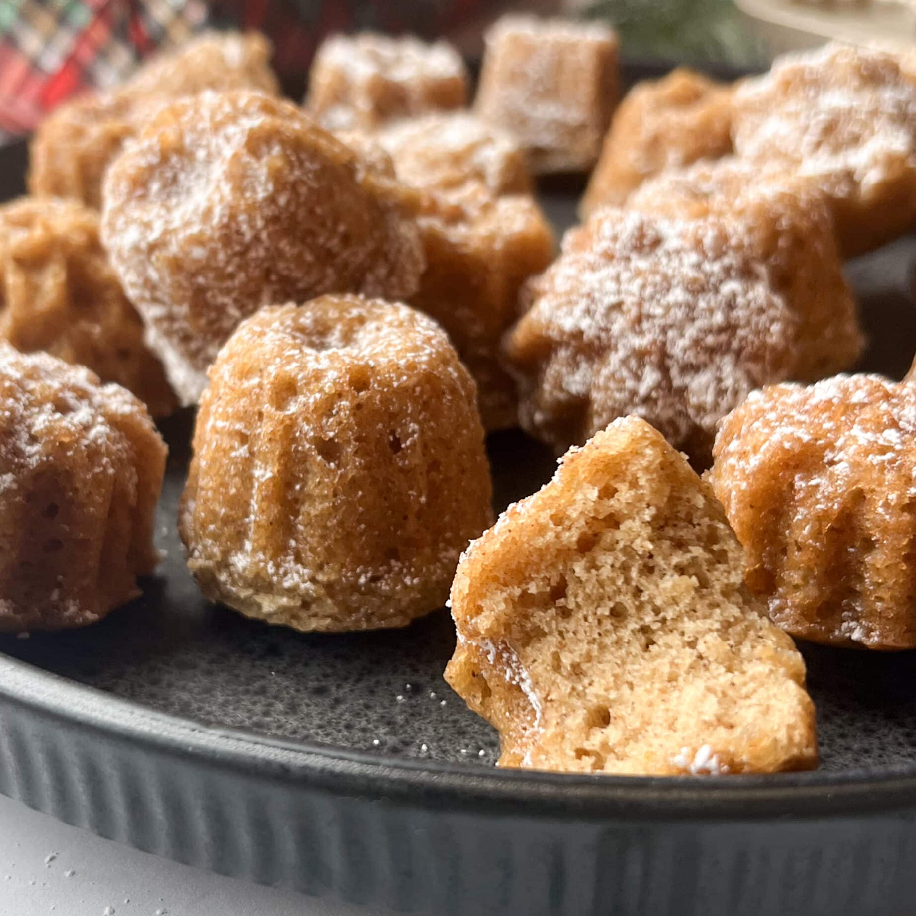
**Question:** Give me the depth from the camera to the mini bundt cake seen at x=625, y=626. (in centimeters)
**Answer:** 21.6 cm.

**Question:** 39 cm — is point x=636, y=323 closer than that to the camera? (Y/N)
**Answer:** Y.

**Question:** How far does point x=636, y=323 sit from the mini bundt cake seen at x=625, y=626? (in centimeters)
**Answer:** 6.0 cm.

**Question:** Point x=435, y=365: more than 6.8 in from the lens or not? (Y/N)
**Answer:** Y.

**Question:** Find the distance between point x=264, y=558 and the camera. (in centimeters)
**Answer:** 24.1 cm.

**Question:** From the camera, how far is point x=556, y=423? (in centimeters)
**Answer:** 27.4 cm.

